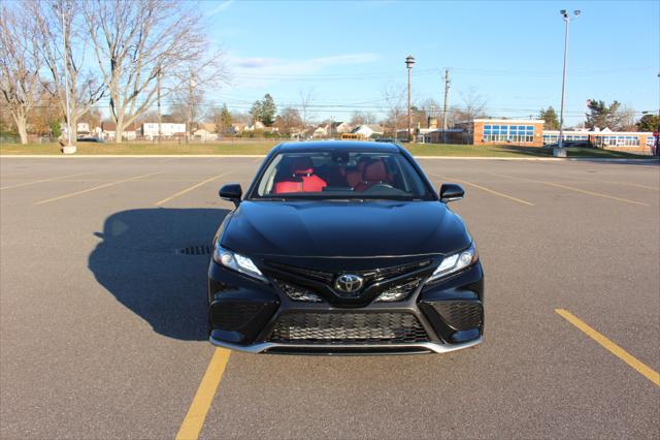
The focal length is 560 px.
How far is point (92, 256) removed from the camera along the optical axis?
6.70 m

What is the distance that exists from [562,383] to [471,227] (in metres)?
5.58

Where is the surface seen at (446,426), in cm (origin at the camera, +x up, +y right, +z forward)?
(-109, 61, 294)

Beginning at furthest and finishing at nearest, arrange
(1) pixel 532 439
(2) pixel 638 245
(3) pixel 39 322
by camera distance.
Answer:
(2) pixel 638 245
(3) pixel 39 322
(1) pixel 532 439

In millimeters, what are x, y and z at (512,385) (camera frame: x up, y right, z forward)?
(-1006, 1107, 3381)

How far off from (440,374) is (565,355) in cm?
96

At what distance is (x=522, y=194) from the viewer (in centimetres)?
1384

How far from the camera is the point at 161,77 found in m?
46.6

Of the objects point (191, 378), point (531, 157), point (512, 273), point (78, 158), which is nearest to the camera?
point (191, 378)

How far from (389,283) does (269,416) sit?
978mm

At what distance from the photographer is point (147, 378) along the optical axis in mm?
3467

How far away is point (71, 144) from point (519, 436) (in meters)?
42.7

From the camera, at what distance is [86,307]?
483 cm

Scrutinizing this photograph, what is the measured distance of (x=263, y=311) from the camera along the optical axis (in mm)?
3152

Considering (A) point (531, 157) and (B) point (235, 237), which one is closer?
(B) point (235, 237)

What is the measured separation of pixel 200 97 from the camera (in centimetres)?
6238

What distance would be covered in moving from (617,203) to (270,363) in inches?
427

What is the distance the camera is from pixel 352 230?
3494 millimetres

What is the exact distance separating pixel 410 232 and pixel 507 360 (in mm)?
1132

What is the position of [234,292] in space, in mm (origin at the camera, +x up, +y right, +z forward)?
(-424, -557, 3244)

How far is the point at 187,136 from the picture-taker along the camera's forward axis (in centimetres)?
6738

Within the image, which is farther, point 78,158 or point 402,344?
point 78,158

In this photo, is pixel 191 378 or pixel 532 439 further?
pixel 191 378
